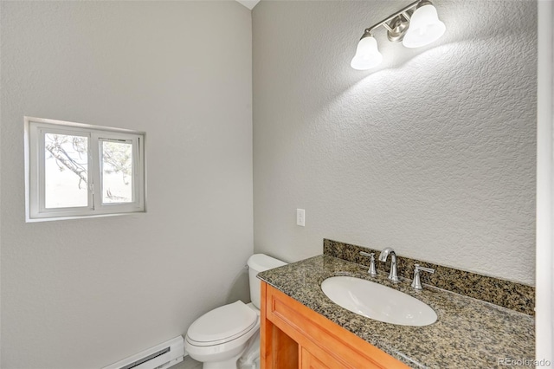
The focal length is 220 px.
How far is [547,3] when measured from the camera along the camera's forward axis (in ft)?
1.47

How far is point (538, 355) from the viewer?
1.51ft

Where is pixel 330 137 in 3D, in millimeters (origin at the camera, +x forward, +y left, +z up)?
(1360, -324, 287)

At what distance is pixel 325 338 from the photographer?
804mm

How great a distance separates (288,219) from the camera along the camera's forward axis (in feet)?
5.44

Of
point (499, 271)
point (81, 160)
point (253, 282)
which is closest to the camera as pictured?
point (499, 271)

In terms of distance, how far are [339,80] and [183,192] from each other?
1303mm

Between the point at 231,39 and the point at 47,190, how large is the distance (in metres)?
1.68

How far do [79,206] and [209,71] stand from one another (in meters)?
1.30

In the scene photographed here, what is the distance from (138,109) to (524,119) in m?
1.91

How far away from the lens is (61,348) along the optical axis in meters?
1.25

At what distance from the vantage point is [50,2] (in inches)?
47.3

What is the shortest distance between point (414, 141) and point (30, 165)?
1.98 m

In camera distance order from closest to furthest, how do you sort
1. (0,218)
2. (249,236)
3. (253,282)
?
(0,218)
(253,282)
(249,236)

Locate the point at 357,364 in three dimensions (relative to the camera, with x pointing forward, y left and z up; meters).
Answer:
(0.70, -0.25, -0.57)

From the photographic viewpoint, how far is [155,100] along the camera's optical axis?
1.53 m

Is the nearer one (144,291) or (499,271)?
(499,271)

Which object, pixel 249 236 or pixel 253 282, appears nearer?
pixel 253 282

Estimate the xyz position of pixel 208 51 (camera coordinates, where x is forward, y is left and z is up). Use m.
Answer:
(1.77, 0.54, 1.05)

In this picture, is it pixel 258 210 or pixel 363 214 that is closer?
pixel 363 214

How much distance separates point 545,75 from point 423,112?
21.6 inches

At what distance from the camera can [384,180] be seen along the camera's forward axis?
1121 millimetres

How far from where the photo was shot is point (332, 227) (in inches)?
53.5
